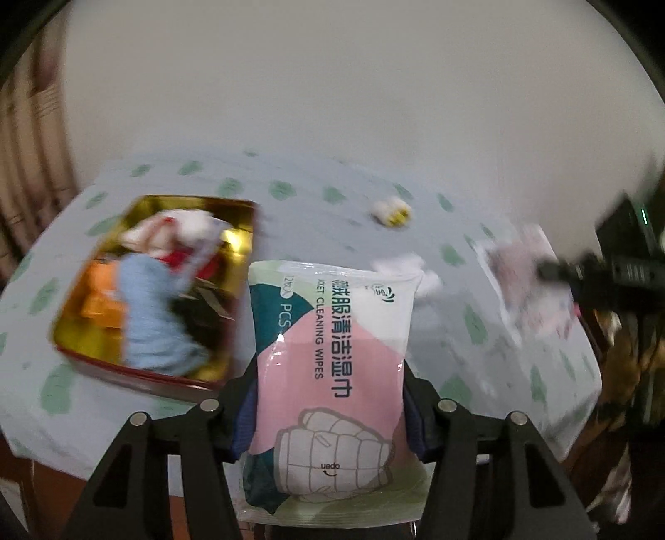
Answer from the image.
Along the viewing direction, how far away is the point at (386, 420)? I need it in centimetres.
Roughly 8.4 centimetres.

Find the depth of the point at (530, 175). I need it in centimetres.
It's 48.0 centimetres away.

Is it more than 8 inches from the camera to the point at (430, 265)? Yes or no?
Yes

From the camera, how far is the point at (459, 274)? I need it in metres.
Approximately 0.367 metres.

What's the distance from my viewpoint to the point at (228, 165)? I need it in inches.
The point at (228, 165) sits about 17.5 inches away.

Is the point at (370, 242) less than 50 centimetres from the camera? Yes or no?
Yes

